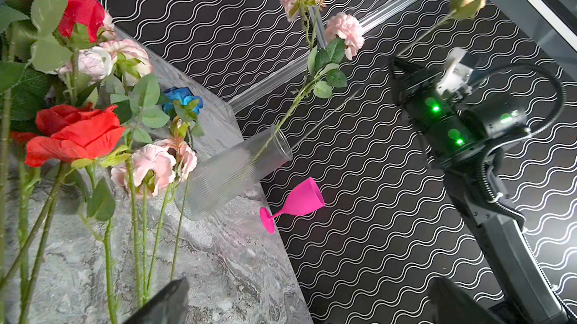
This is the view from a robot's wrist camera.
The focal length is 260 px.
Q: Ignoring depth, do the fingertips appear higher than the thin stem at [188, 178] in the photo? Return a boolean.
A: False.
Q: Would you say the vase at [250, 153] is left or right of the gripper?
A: Left.
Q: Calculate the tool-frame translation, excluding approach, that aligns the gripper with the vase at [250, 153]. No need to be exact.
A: The in-plane displacement from the gripper axis to the vase at [250, 153] amounts to 10 centimeters to the left and 14 centimeters down.
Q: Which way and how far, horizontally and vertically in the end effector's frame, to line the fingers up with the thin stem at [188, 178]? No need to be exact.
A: Move the gripper 20 centimeters to the left and 18 centimeters down.
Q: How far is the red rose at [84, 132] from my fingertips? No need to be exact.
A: Around 27 centimeters, I'd say.
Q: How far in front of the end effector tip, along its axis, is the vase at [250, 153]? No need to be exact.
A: Approximately 32 centimeters.
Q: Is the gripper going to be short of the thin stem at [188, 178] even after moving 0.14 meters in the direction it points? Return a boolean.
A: true
